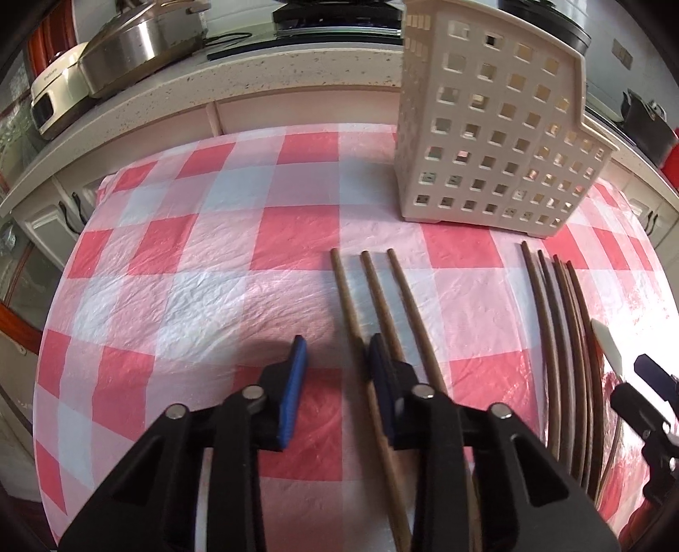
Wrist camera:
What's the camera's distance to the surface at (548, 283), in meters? Around 0.144 m.
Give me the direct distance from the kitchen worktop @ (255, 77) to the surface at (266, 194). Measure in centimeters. Around 12.8 cm.
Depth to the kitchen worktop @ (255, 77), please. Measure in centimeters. Around 18.6 cm.
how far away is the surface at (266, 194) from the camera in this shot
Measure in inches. Around 7.7 in.
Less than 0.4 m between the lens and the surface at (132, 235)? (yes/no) Yes.
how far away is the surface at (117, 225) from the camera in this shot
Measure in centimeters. Around 19.0 cm.
